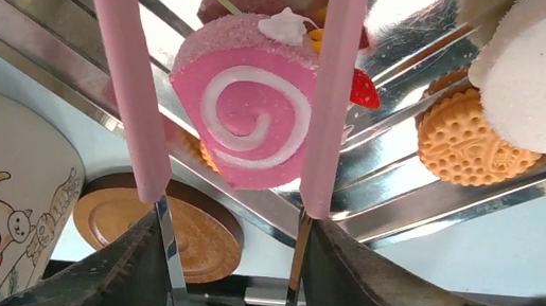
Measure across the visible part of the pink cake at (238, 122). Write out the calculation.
Real size ≈ 6.1 cm
Endpoints: (233, 187), (249, 14)
Apparent size = sqrt((249 - 233)^2 + (187 - 14)^2) = 174 px
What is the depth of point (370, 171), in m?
0.220
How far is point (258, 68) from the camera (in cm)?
14.2
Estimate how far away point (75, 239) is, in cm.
33.7
